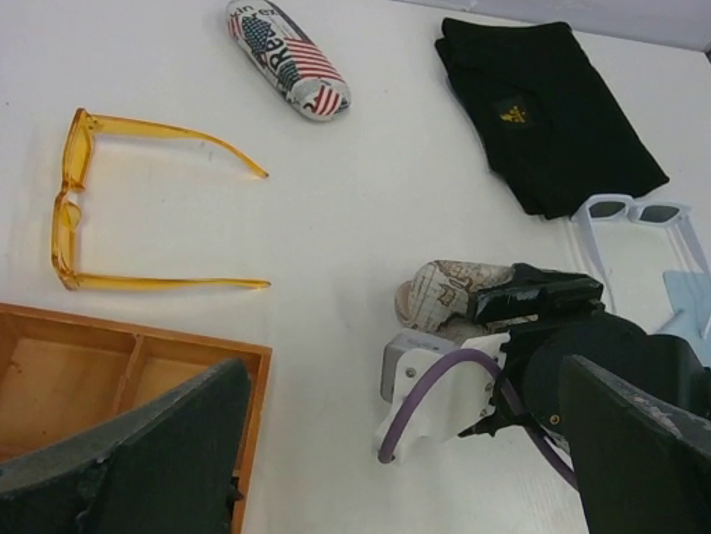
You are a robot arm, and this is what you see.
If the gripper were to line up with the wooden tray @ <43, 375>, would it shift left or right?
Left
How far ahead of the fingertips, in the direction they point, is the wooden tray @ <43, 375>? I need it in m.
Roughly 0.116 m
